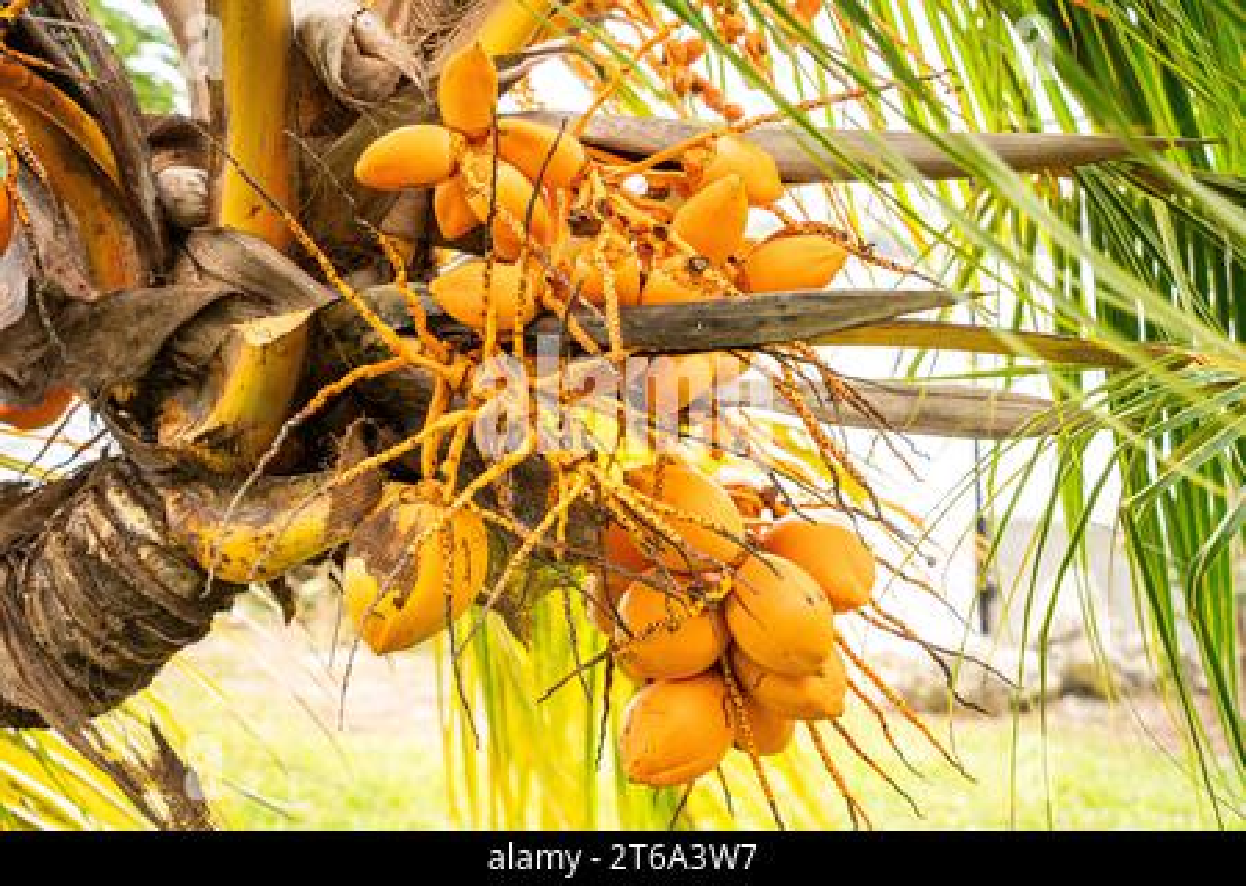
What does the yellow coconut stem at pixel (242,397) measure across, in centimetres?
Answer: 11 cm
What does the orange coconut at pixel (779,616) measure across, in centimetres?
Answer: 13 cm
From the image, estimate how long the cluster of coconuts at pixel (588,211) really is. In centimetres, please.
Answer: 63 cm
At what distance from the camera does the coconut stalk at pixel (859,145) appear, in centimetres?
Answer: 338 cm
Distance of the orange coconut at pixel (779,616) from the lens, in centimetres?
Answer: 329 cm
